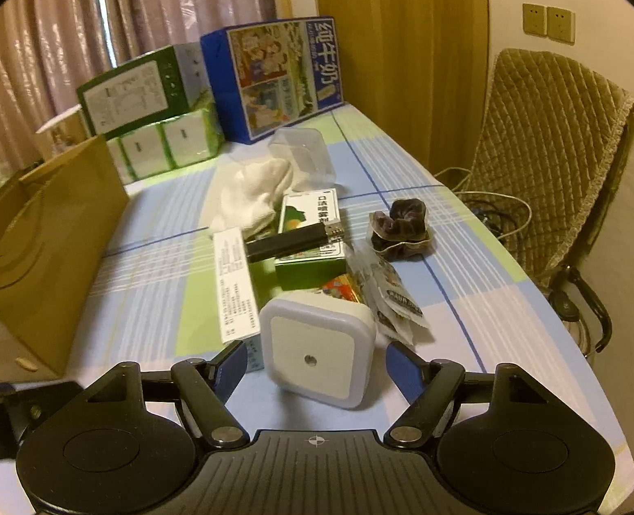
- the green box located at <311, 272> range from camera: 24.9cm
- the long white medicine box located at <235, 285> range from camera: 21.5cm
- the white square night light located at <317, 350> range from camera: 16.3cm
